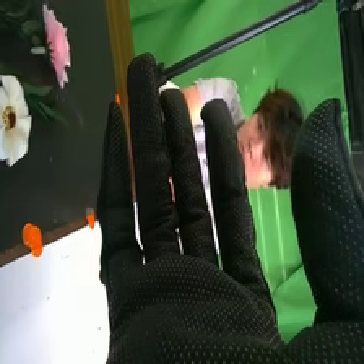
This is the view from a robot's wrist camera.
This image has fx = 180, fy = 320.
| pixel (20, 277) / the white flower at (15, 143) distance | 2.8 inches |
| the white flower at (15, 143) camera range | 6.8 inches |
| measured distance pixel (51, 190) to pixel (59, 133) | 1.8 inches |
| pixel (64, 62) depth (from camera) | 8.9 inches |
